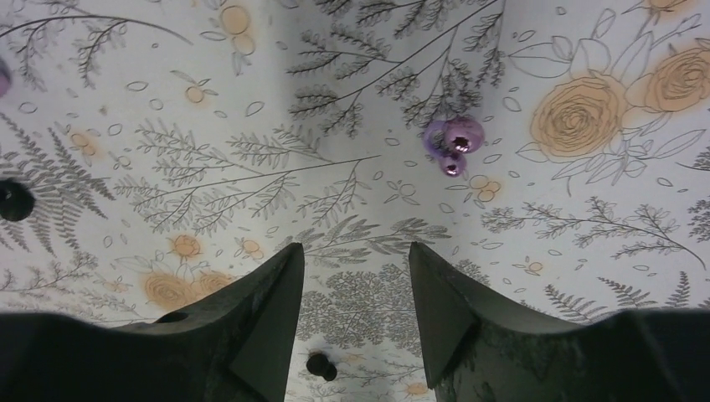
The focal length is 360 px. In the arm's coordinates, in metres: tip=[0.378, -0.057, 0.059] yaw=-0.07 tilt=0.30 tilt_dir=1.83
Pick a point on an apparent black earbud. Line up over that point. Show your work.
Apparent black earbud: at (16, 196)
Spot straight below the gripper: (367, 183)
Error right in the picture ≈ -0.211 m
Error up in the picture ≈ -0.015 m
Picture right, in the arm's axes = (cos(yaw), sin(yaw)) = (cos(-0.07), sin(-0.07)) = (0.998, -0.070)
Picture up, in the arm's axes = (-sin(yaw), cos(yaw)) = (0.070, 0.998)
Move = error right × picture right + error up × picture up = -0.211 × (0.998, -0.070) + (-0.015) × (0.070, 0.998) = (-0.212, 0.000) m
New position = tip + move = (0.378, -0.057) + (-0.212, 0.000) = (0.166, -0.057) m
Distance to move = √((-0.212)² + 0.000²) = 0.212 m
Already lined up (within 0.02 m)? 0.212 ≥ 0.02, so no
